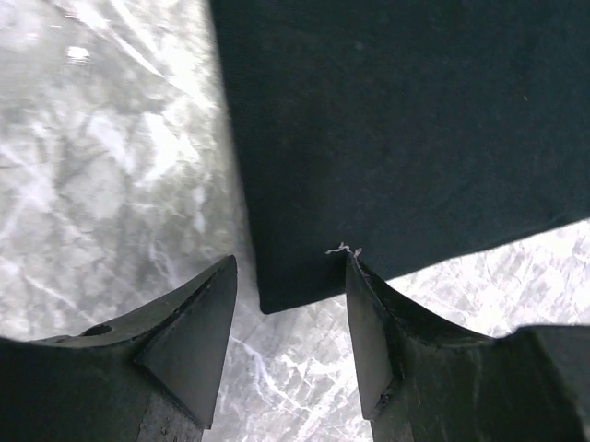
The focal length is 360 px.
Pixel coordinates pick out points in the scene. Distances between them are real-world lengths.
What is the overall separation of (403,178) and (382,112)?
0.032 meters

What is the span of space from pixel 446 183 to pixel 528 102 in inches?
2.05

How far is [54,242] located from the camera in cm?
12.4

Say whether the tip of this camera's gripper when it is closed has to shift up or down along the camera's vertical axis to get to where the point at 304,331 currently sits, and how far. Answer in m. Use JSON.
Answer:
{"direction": "down", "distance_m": 0.038}

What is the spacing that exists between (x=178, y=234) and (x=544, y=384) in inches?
4.99

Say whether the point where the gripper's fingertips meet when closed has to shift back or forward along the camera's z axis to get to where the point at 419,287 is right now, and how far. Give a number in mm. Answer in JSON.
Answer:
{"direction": "forward", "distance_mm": 50}

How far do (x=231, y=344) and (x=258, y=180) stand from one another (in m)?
0.083

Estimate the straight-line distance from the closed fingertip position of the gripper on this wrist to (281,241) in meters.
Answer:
0.010

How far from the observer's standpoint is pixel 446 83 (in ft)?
0.479

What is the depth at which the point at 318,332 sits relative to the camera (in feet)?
0.611

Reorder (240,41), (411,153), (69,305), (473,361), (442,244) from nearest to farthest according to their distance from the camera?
(473,361) → (240,41) → (69,305) → (411,153) → (442,244)

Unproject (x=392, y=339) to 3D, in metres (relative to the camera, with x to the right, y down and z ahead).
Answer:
(0.018, 0.024, 0.072)

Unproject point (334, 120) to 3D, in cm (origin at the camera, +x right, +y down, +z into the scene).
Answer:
(1.2, -3.7, 13.6)

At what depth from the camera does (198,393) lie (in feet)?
0.315

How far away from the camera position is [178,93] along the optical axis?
0.118 meters

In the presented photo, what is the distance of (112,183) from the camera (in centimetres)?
12.2

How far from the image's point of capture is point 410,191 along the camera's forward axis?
0.164m

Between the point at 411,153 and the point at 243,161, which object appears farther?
the point at 411,153

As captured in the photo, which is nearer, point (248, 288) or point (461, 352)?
point (461, 352)

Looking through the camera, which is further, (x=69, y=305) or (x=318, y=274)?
(x=318, y=274)

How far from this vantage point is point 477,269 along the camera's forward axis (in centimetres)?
21.0

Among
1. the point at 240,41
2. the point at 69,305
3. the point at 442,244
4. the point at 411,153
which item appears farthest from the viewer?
the point at 442,244

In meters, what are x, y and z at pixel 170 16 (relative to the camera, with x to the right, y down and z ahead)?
(-0.040, -0.061, 0.108)

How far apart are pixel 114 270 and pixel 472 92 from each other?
0.527 ft

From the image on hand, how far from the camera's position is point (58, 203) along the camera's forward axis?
0.119 meters

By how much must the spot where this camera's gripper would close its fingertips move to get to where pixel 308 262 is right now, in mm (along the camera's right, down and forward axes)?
(8, 1, 13)

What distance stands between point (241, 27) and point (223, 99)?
0.077 feet
